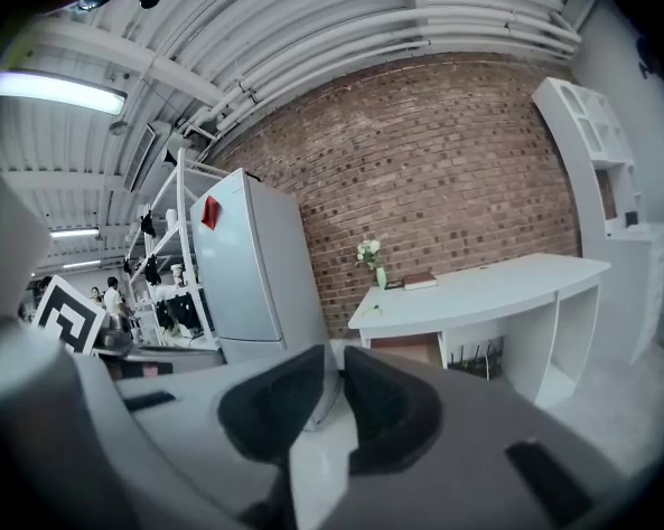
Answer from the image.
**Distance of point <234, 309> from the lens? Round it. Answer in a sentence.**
The camera is 78 cm from point <234, 309>.

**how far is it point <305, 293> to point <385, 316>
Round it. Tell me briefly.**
Looks like 58 cm.

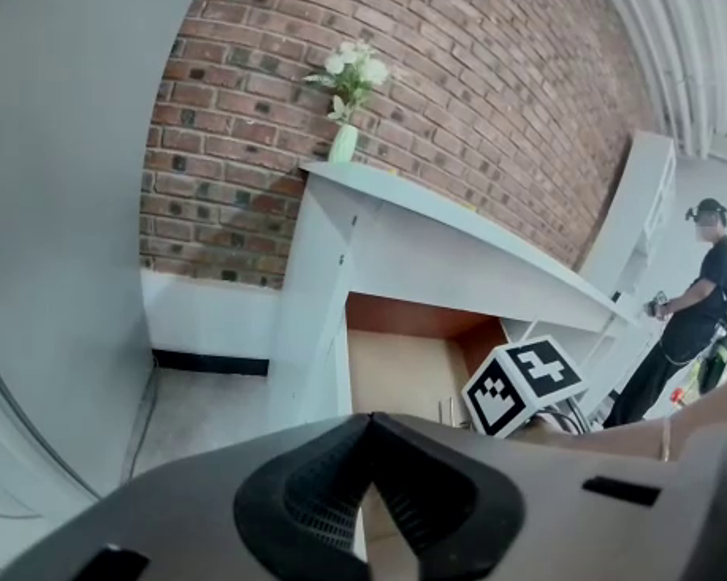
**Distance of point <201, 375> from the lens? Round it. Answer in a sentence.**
The camera is 73 cm from point <201, 375>.

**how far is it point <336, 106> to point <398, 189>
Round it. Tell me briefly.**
Looks like 55 cm.

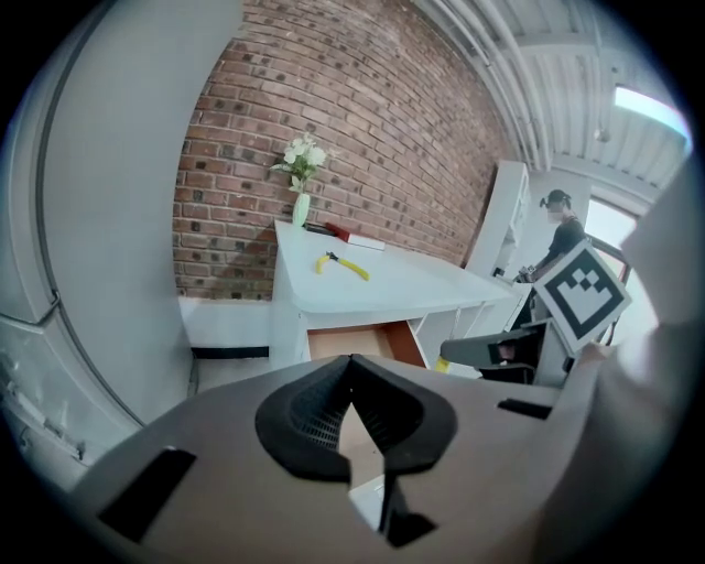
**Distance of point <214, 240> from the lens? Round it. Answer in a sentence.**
The camera is 53 cm from point <214, 240>.

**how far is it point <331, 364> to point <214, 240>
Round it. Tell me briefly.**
Looks like 71 cm.

